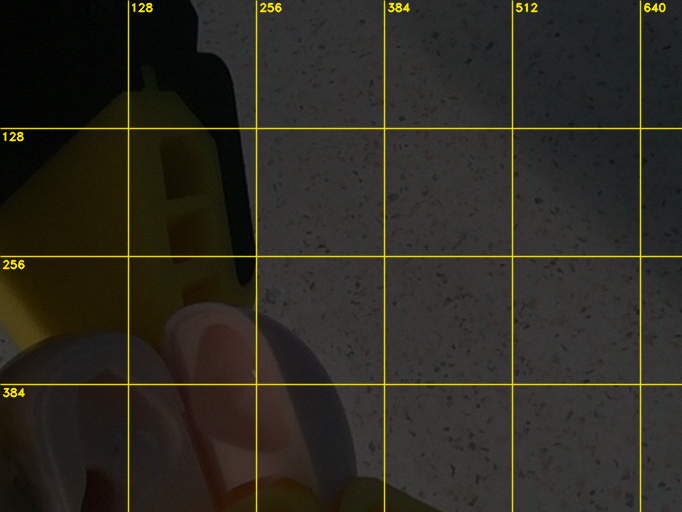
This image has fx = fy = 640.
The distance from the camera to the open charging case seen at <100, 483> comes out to eight centimetres.
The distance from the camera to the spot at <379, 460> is twenty-six centimetres.
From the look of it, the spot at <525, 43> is thirty centimetres from the camera.
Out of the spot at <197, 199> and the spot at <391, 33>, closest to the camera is the spot at <197, 199>.
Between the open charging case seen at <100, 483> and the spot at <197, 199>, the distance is four centimetres.
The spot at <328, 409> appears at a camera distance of nine centimetres.
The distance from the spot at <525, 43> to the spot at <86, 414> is twenty-seven centimetres.
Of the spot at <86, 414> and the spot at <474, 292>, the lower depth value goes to the spot at <86, 414>.
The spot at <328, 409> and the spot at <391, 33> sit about twenty-seven centimetres from each other.
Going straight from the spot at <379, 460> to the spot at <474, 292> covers eight centimetres.
